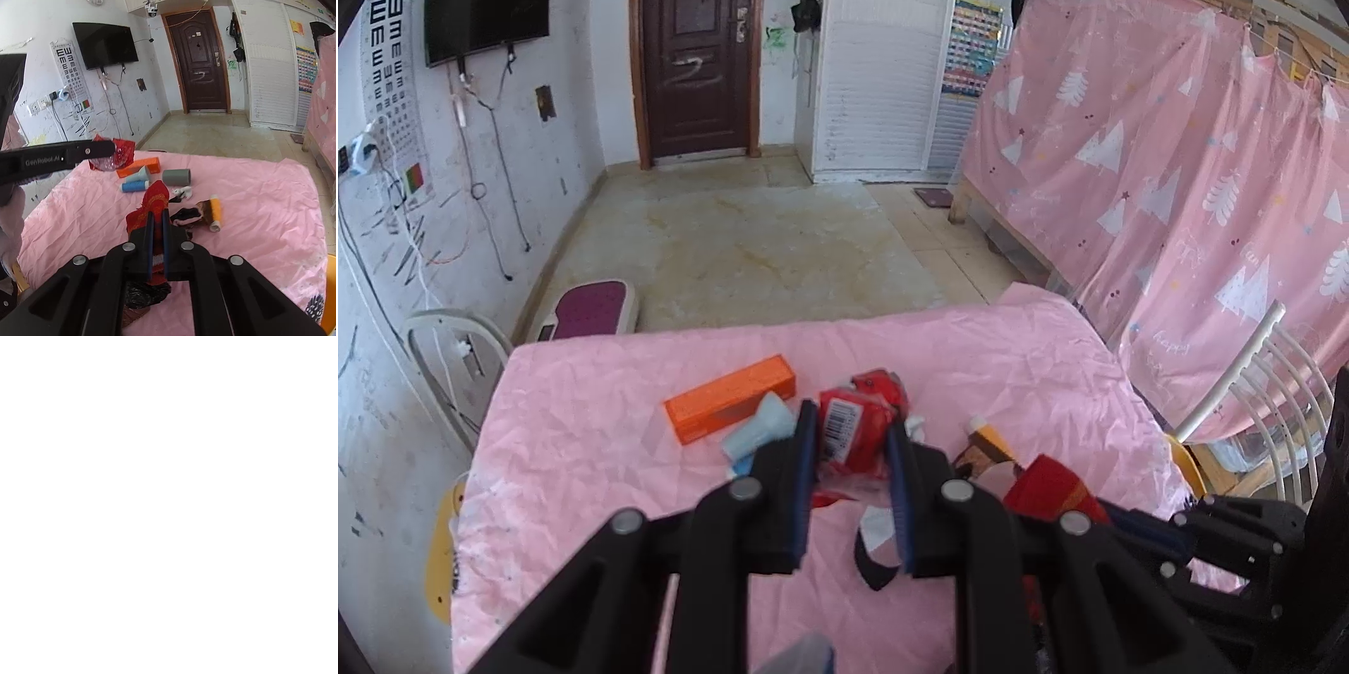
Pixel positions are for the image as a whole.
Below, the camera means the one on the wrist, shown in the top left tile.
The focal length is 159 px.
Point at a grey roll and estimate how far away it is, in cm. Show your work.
Pixel: (177, 177)
Opposite edges: (161, 179), (190, 177)
Size in pixels = √((190 - 161)² + (179 - 177)²) = 29 px
Actual size ≈ 5.1 cm
Distance = focal length · actual size / size in pixels = 159 · 5.1 / 29 = 28.0 cm
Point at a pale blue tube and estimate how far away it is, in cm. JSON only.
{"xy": [140, 177], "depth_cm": 29.2}
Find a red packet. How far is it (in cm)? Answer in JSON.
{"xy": [123, 153], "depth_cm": 18.3}
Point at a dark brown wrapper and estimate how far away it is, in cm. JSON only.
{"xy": [207, 210], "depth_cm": 20.3}
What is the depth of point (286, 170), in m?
0.230
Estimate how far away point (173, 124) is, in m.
2.549
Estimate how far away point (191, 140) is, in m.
2.003
